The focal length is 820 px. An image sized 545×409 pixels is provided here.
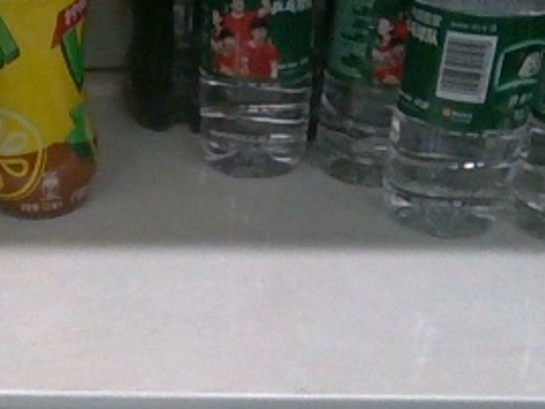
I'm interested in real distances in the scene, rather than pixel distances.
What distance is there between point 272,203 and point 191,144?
9.3cm

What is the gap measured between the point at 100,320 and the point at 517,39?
0.227 meters

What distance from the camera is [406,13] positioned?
0.440 metres

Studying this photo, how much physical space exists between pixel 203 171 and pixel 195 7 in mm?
99

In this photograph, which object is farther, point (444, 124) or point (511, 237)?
point (511, 237)

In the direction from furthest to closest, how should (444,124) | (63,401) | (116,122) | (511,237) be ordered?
(116,122), (511,237), (444,124), (63,401)

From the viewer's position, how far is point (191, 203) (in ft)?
1.500

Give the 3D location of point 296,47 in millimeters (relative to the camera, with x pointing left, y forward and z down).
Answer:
(-12, 459, -86)

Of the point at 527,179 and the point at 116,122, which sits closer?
the point at 527,179

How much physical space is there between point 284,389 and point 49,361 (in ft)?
0.315

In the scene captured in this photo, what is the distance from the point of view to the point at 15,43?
37.7 cm

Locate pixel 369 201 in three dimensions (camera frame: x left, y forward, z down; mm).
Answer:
(-53, 474, -1)

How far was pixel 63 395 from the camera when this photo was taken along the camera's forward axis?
306mm

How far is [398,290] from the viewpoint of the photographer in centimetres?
39.3

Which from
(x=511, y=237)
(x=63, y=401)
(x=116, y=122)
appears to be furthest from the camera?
(x=116, y=122)

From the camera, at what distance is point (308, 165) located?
0.512m

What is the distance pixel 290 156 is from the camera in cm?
49.4

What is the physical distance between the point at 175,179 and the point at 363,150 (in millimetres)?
110

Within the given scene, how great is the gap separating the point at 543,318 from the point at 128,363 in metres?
0.187

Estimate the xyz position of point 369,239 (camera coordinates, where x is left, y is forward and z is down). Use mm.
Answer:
(-49, 435, 19)

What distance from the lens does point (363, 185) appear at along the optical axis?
492 millimetres

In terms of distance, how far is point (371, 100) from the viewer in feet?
1.527
